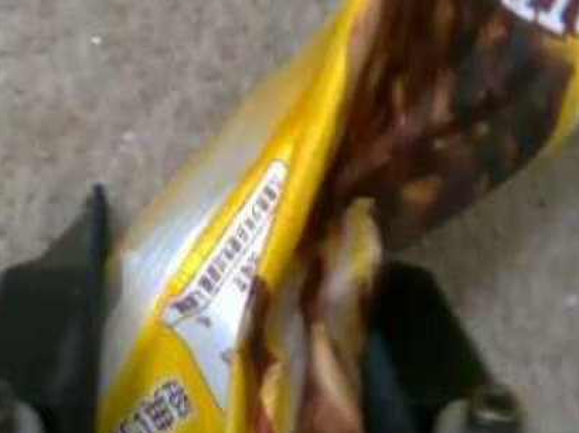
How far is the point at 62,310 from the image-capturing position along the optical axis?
0.096 m

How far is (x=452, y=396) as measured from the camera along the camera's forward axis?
0.320ft

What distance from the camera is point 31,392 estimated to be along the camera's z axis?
0.287ft

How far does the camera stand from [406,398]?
97 mm

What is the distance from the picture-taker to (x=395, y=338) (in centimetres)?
10.2

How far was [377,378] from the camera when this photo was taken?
0.329 ft
